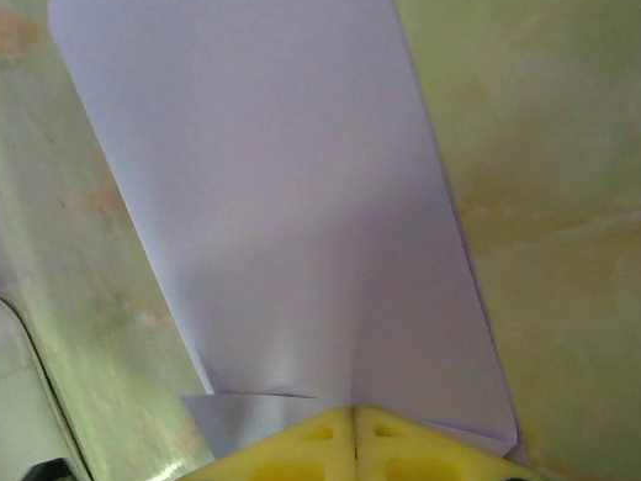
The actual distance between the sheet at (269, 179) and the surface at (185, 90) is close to 0.029 m.
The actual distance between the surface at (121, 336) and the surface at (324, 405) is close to 0.139 m.
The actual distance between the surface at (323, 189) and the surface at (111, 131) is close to 0.086 m.
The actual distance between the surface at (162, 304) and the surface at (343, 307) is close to 0.091 m.
